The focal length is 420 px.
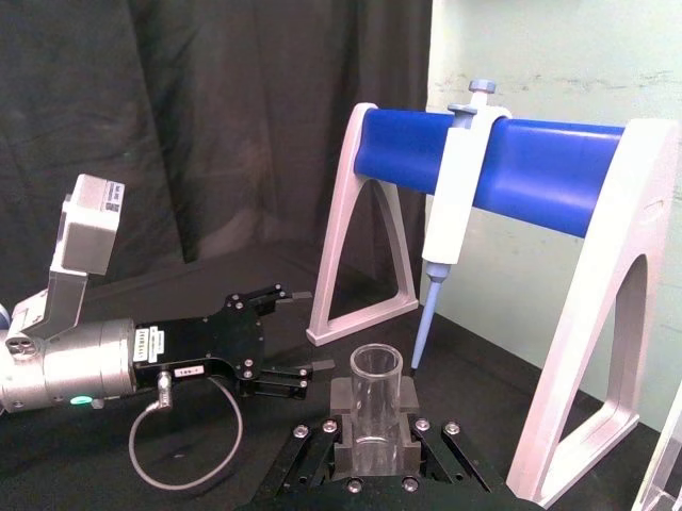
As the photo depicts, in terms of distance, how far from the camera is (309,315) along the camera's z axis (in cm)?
58.0

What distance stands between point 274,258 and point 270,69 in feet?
1.075

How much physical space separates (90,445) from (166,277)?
36.2 cm

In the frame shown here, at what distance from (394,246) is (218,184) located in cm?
36.8

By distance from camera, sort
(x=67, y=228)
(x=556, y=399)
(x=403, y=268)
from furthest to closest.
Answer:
(x=403, y=268) > (x=556, y=399) > (x=67, y=228)

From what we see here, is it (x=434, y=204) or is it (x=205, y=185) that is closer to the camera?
(x=434, y=204)

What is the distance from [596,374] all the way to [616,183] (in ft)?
1.986

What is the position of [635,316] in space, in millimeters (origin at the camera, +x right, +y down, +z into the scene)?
(220, 45, 310)

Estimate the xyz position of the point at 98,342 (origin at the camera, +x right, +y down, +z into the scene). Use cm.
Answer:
(-17.1, 6.1, 29.4)

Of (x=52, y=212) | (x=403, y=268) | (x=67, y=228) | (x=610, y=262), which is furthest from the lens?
(x=52, y=212)

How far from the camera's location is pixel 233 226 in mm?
796

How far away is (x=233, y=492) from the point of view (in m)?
0.333

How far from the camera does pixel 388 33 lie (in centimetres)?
73.7

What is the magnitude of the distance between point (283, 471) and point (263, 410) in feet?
1.035

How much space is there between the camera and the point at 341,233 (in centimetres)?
48.2

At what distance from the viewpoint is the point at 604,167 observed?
0.832 feet

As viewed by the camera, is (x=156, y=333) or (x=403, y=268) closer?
(x=156, y=333)

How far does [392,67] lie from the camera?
0.760 metres

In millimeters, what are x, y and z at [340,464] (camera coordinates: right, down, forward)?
(0, 68, 136)

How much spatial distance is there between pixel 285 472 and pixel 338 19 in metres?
0.763

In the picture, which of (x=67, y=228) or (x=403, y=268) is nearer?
(x=67, y=228)

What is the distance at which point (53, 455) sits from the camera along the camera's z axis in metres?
0.370

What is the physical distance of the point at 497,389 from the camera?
0.439m
